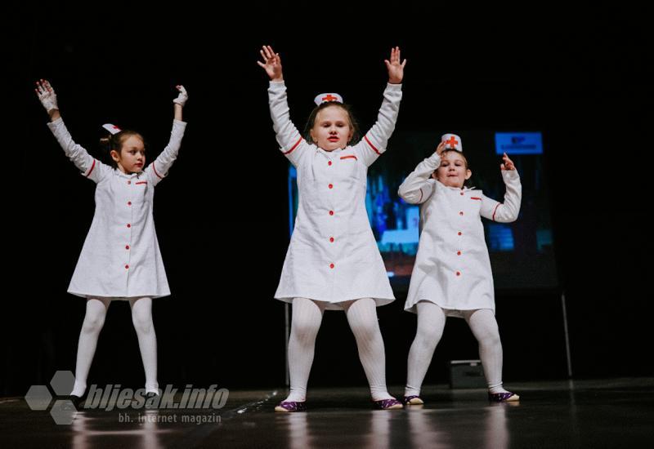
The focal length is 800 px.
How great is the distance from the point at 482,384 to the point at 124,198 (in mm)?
2362

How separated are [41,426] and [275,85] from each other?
133 centimetres

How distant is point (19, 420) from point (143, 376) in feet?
10.9

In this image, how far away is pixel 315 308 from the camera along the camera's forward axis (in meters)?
2.61

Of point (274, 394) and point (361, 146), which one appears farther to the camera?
point (274, 394)

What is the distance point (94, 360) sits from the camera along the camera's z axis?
555cm

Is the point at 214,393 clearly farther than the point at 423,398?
Yes

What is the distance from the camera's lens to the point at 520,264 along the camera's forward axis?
221 inches

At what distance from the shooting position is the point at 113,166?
3.64 metres

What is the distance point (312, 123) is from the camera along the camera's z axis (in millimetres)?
2936

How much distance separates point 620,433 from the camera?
5.20ft

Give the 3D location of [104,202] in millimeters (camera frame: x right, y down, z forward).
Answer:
(-978, -99, 3494)

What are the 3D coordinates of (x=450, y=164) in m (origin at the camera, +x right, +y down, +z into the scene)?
(0.52, -0.25, 3.31)

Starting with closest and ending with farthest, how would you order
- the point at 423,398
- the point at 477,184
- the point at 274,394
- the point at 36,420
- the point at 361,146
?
the point at 36,420
the point at 361,146
the point at 423,398
the point at 274,394
the point at 477,184

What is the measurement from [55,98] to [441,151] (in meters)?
1.71

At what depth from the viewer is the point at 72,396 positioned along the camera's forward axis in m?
3.23

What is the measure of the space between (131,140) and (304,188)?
1.13 meters

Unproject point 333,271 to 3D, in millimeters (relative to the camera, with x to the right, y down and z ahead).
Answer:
(20, 154, 2615)

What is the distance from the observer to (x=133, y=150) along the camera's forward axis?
354 centimetres

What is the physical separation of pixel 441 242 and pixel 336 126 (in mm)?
674

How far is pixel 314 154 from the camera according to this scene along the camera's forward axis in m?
2.80

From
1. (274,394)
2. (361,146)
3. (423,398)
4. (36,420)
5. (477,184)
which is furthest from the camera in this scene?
(477,184)

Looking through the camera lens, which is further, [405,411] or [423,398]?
[423,398]
